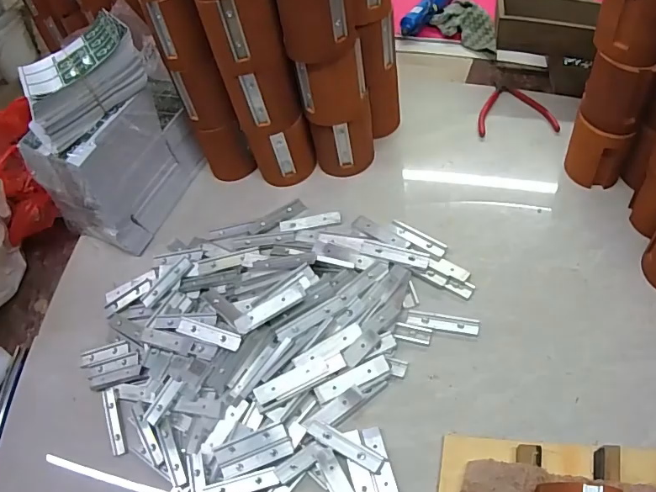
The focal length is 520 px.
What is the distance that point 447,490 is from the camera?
1.441ft

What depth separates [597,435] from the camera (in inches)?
17.56

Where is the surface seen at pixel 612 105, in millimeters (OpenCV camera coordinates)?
(313, -172, 517)

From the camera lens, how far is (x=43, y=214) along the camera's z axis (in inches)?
27.93

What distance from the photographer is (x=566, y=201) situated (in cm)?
62.6

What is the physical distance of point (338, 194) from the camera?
692 mm

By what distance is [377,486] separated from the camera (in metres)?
0.454

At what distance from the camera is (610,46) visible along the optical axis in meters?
0.480

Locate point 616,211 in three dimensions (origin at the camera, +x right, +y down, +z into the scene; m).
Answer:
(0.369, -0.055, 0.604)

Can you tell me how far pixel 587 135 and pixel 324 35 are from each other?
33.9 cm

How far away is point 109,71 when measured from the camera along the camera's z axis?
547 mm

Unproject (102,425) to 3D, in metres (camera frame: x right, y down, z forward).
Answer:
(-0.279, 0.197, 0.555)

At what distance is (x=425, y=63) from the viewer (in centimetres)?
86.5
